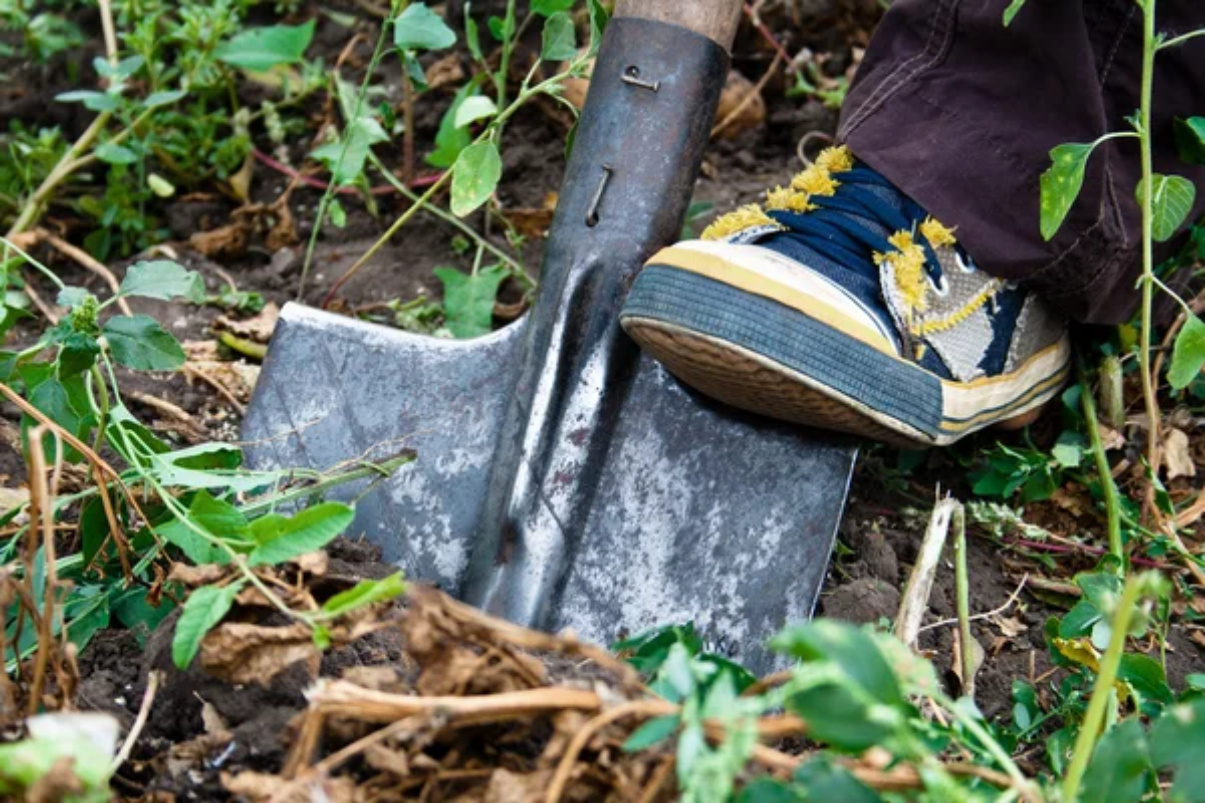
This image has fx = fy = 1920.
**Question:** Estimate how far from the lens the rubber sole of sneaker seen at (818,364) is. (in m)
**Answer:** The rubber sole of sneaker seen at (818,364) appears at a camera distance of 0.679 metres.

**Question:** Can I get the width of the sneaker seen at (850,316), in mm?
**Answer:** The sneaker seen at (850,316) is approximately 98 millimetres in width.

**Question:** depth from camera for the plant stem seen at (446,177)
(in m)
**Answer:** Along the camera's viewing axis, the plant stem seen at (446,177) is 0.860 metres out.

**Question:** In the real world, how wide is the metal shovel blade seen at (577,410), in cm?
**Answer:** In reality, the metal shovel blade seen at (577,410) is 23.1 centimetres wide.

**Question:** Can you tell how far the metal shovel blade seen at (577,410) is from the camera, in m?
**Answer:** The z-distance from the camera to the metal shovel blade seen at (577,410) is 0.742 metres.

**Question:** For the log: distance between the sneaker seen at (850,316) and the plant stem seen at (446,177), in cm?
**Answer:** The Euclidean distance from the sneaker seen at (850,316) to the plant stem seen at (446,177) measures 23.6 centimetres.

